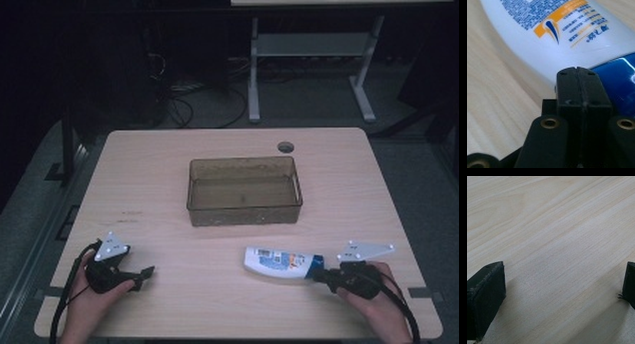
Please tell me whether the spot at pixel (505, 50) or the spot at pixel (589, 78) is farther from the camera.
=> the spot at pixel (505, 50)
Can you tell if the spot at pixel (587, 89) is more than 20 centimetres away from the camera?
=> no
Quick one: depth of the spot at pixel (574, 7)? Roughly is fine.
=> 13 centimetres
